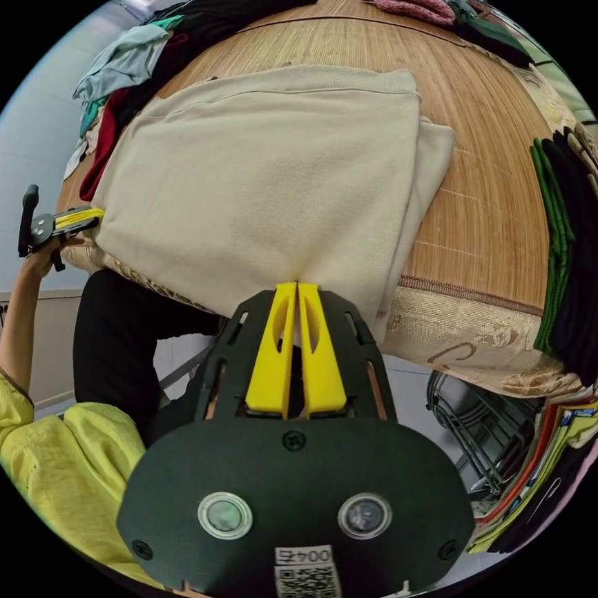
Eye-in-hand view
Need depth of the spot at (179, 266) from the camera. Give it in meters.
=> 0.222 m
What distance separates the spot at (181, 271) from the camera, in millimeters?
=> 223 mm
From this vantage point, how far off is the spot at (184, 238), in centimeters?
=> 21.0 cm
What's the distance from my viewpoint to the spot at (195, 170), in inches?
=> 8.4 in
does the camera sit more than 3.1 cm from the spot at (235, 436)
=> yes
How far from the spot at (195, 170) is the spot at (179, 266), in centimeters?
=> 13.8 cm
